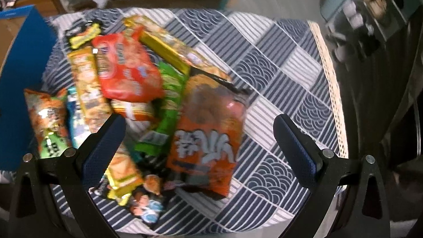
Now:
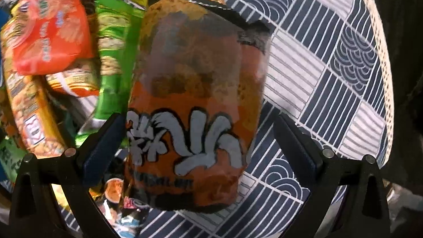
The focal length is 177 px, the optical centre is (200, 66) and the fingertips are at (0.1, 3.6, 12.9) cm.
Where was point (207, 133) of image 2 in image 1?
[217, 141]
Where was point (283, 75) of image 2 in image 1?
[261, 123]
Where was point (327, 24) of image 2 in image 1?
[294, 92]
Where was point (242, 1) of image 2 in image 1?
[240, 77]
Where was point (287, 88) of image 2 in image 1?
[263, 131]
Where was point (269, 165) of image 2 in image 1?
[249, 176]
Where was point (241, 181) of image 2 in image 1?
[232, 183]
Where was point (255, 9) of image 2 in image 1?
[247, 83]
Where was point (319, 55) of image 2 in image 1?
[286, 112]
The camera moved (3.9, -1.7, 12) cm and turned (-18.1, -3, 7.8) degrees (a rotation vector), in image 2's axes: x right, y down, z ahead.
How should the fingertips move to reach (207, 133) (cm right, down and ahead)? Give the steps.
Same point in image 1: (217, 141)
Lens distortion: too large to triangulate
Estimated depth ≈ 9.1 cm
Right of the camera ≈ 0.4 cm
Down from the camera ≈ 3.6 cm
Offset = (right, down, depth) - fingertips = (0.4, 3.6, 9.1) - (0.1, 3.6, 12.9) = (0.3, 0.0, -3.8) cm
Would closing now pinch that exact spot? maybe
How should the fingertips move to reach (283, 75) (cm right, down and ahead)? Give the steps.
Same point in image 1: (261, 123)
Lens distortion: too large to triangulate
Estimated depth ≈ 16.6 cm
Right of the camera ≈ 8.5 cm
Down from the camera ≈ 1.0 cm
Offset = (right, down, depth) - fingertips = (8.5, 1.0, 16.6) - (0.1, 3.6, 12.9) = (8.4, -2.6, 3.7) cm
Would closing now pinch that exact spot? no
